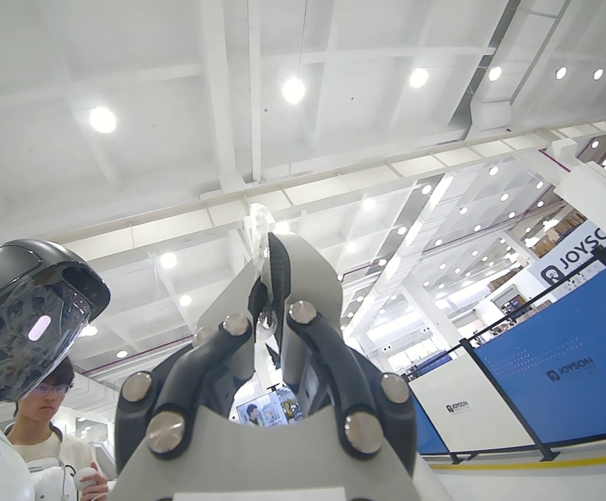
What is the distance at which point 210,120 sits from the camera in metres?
3.801

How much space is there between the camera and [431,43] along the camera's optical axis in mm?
4280

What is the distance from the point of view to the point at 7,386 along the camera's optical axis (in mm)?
305

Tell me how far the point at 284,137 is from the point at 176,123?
1.795 metres

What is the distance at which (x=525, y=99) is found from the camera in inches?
216.78

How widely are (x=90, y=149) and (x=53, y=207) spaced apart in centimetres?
112.7

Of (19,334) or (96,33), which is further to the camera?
(96,33)

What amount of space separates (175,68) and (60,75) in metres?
1.432

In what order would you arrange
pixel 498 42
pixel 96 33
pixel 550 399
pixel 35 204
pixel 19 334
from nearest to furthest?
pixel 19 334 → pixel 550 399 → pixel 96 33 → pixel 35 204 → pixel 498 42

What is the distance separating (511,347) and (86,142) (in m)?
5.416

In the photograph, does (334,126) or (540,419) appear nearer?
(540,419)

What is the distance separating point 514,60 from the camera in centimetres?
478.5

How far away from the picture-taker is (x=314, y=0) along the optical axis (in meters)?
3.303

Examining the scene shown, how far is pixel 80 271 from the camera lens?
386 millimetres

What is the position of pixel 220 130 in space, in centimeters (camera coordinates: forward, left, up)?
(379.6, 125.3, 175.5)

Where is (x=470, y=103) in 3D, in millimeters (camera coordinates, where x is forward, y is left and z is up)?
(5737, -3624, 3137)

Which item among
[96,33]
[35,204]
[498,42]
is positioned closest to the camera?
[96,33]

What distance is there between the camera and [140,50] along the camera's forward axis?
3.006 m

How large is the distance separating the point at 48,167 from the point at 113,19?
7.585 feet

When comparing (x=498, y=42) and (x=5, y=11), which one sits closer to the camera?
(x=5, y=11)

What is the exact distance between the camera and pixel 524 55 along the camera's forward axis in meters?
4.746

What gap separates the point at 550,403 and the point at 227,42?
4.893 m

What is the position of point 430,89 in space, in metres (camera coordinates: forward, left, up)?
(4.954, -2.402, 2.983)
